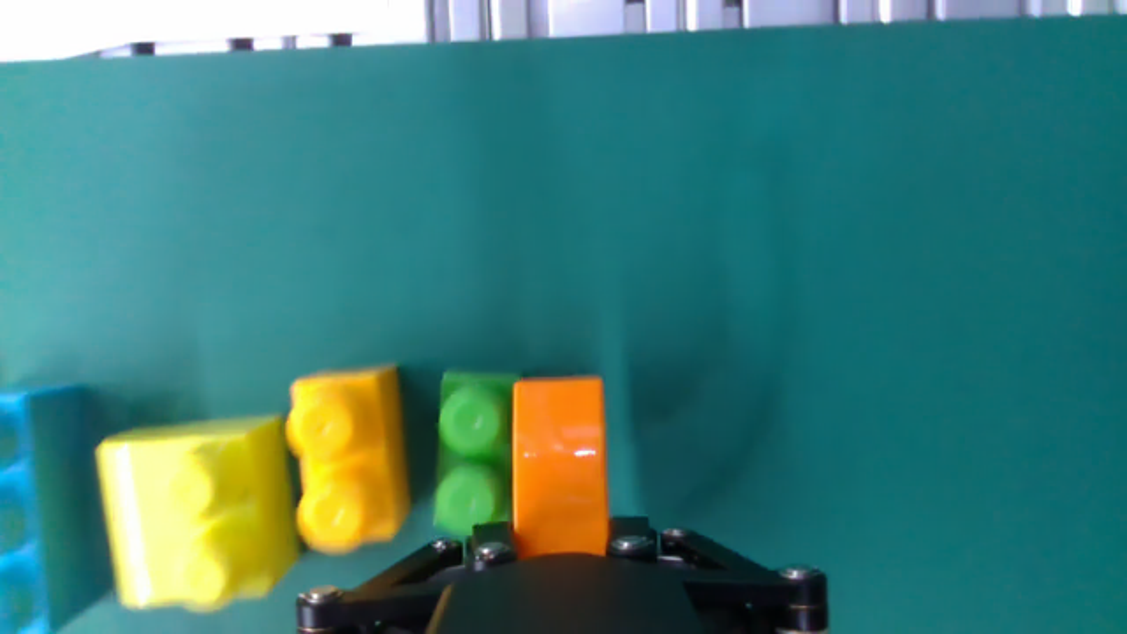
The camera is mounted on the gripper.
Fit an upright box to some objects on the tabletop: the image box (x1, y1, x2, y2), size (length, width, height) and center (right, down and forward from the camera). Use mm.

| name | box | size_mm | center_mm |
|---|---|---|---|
| yellow toy block | [287, 366, 410, 553] | [63, 33, 57] | [-80, 51, 308] |

